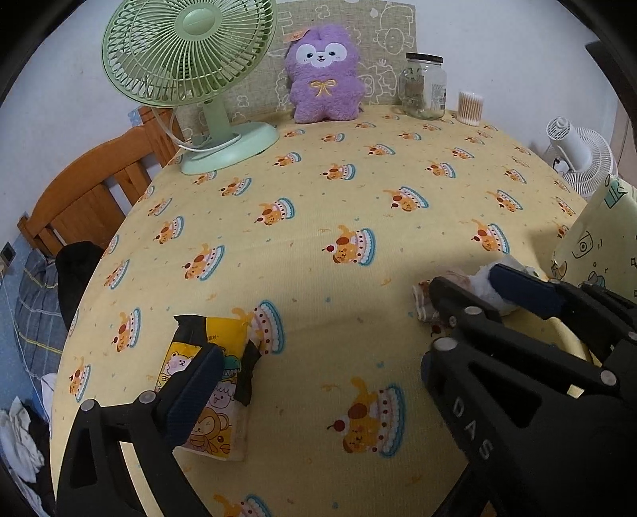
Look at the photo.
What is the direct line distance between the cartoon snack-style pack at [225, 396] and the point at [120, 233]?
A. 21.0 centimetres B. 29.5 centimetres
-> B.
Please compute the straight-line distance between the point at [266, 367] and the point at [401, 168].
A. 23.9 centimetres B. 52.1 centimetres C. 10.9 centimetres
-> A.
Is the gap between the camera and the cartoon snack-style pack at [225, 396] smaller than 7 centimetres?
A. Yes B. No
-> B.
Along the viewing direction, how far away is the point at [168, 235]?
A. 21.7 centimetres B. 32.0 centimetres
-> A.
